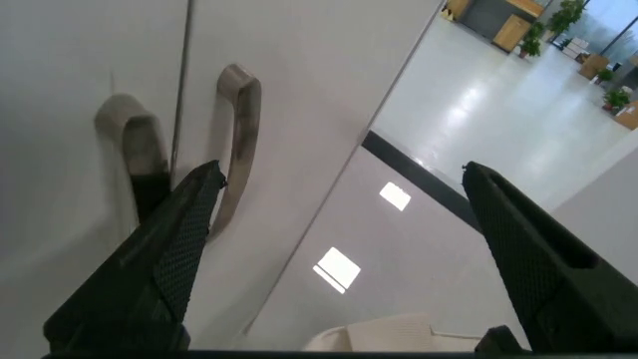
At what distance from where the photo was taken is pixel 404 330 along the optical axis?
0.931ft

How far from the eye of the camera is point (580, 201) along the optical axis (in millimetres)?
1078
